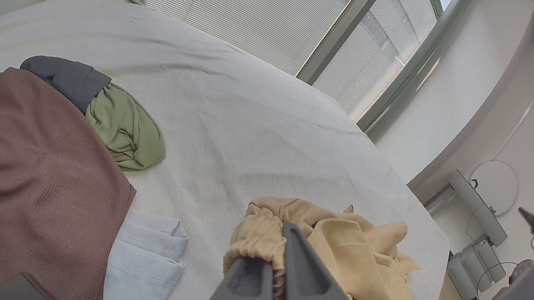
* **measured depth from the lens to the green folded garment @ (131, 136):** 20.6 cm
